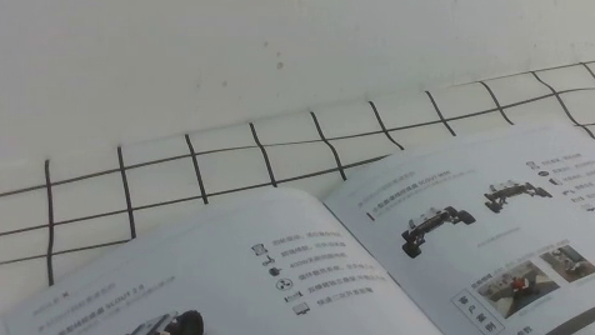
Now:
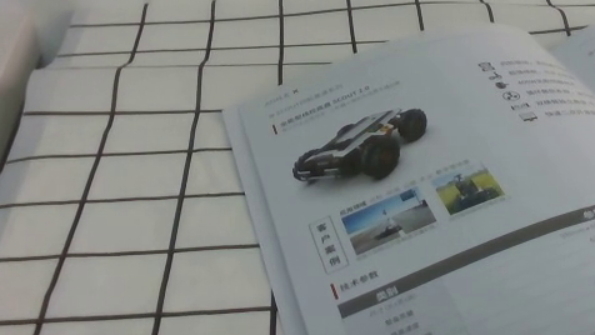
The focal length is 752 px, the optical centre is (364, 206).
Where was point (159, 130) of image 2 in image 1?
out of view
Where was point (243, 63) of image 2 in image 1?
[8, 254]
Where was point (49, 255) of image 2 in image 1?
out of view
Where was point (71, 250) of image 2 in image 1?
out of view
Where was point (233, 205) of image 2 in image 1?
out of view
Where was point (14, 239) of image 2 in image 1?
out of view
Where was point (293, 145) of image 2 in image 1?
out of view
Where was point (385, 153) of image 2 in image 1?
out of view
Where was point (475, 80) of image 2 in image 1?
[249, 269]
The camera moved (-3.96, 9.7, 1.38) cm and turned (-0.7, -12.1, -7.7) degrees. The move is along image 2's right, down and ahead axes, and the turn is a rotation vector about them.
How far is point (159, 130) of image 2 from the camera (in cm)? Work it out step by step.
In image 1: out of view, so can't triangulate
Estimated depth ~ 44.1 cm
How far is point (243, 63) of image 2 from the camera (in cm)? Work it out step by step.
In image 1: (8, 254)
Lens distortion: small
Without the rotation = (8, 254) rotated by (0.7, 12.1, 7.7) degrees = (185, 207)
Disparity in y = 207 - 63 = 144 px
Pixels from centre = 207 - 206 = 1 px
Depth = (focal length * move down - pixels from centre * move ahead) / disparity = (752 * 9.7 - 1 * 1.38) / 144 = (7294.4 - 1.38) / 144 = 7293.02 / 144 = 50.6 cm
